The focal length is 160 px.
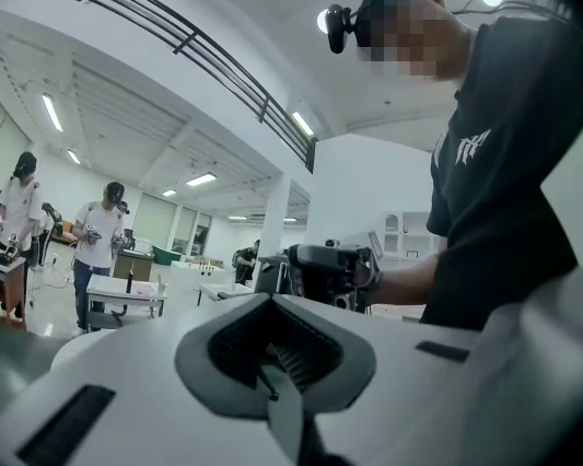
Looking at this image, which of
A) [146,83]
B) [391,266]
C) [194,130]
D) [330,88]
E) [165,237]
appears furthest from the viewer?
[165,237]

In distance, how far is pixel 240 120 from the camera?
167.5 cm

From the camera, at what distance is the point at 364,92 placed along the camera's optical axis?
3.469m

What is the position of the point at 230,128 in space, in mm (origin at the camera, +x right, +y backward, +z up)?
(-673, -1572, 1189)

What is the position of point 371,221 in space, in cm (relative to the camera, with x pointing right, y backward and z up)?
(122.1, -244.3, 16.0)

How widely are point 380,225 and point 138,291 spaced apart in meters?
2.991

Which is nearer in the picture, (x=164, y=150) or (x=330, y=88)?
(x=164, y=150)

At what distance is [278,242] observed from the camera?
243.9 cm

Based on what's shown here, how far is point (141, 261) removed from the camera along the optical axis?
2.452 m

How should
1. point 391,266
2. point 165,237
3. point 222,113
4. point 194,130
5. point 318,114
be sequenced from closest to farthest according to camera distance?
point 222,113, point 194,130, point 391,266, point 318,114, point 165,237

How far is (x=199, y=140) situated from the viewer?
2.078 metres

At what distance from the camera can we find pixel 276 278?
1623 millimetres

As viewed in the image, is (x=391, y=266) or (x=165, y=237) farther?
(x=165, y=237)

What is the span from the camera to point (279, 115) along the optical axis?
105.12 inches

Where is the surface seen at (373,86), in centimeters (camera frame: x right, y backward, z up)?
(230.6, -323.8, 373.2)

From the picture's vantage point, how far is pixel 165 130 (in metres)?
1.797

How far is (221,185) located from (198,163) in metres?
1.054

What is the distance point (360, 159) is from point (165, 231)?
671.7cm

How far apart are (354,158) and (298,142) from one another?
1.193m

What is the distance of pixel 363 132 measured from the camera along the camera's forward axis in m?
4.920

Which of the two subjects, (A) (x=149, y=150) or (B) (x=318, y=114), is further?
(B) (x=318, y=114)

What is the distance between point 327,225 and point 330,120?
369.8cm

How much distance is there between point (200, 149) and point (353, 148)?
110.24 inches
